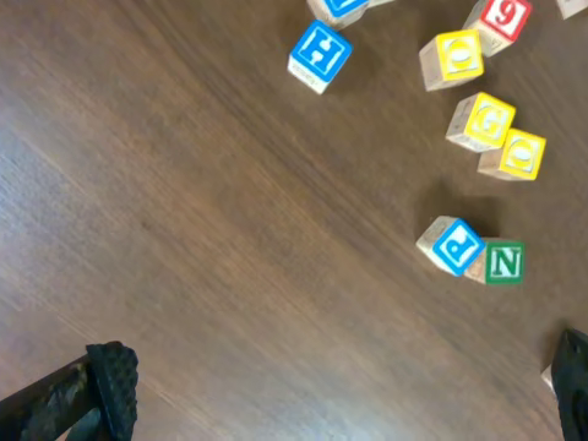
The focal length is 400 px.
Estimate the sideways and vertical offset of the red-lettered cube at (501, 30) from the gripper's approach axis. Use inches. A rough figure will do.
right: 5 in, up: 3 in
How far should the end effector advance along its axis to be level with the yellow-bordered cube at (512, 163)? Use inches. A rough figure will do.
8 in
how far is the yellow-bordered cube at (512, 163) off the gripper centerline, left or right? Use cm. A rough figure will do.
right: 13 cm
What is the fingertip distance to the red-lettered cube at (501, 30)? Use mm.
269 mm
